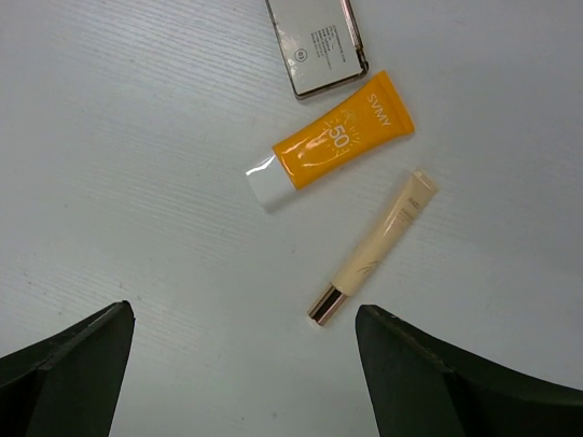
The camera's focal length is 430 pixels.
Query: Need depth of the gold cap located at <333, 297> from the camera.
Result: 11.7 inches
Query: Need depth of the slim cream tube located at <419, 189> from the camera.
Result: 11.1 inches
Query: Do you need to move left to be aligned with the gold cap located at <333, 297>? Answer yes or no.
Result: No
